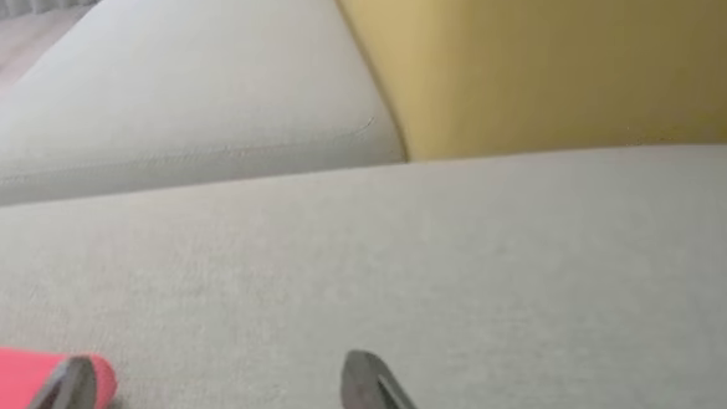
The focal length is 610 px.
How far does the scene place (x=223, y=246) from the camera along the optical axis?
1.275 ft

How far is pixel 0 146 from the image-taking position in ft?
2.212

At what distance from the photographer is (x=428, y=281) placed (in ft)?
1.164

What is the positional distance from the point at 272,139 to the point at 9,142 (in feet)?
1.041

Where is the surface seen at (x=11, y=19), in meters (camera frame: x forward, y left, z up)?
(3.492, 2.057, 1.130)

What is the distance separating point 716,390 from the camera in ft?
0.952

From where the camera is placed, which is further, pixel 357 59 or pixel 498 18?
pixel 357 59

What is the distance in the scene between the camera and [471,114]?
64.3 cm

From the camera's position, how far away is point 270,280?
0.352m

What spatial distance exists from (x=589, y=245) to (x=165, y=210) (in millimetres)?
278

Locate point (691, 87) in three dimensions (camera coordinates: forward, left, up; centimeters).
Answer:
(64.2, -28.0, 9.6)

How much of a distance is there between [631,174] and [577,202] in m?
0.067

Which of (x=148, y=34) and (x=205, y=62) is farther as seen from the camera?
(x=148, y=34)

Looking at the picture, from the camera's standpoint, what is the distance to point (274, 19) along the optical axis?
106.6cm

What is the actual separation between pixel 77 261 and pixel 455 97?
1.309 ft

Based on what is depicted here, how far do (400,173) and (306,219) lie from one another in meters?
0.107

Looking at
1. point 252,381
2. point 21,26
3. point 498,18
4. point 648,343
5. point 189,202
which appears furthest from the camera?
point 21,26

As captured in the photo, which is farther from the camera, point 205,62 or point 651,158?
point 205,62

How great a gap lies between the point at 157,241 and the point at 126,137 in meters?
0.321

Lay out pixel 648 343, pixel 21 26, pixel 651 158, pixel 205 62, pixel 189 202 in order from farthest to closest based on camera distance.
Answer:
pixel 21 26, pixel 205 62, pixel 651 158, pixel 189 202, pixel 648 343

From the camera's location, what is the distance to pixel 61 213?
454 millimetres

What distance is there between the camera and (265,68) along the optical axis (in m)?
0.826

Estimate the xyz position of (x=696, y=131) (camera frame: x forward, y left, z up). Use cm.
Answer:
(66.4, -29.7, 6.1)
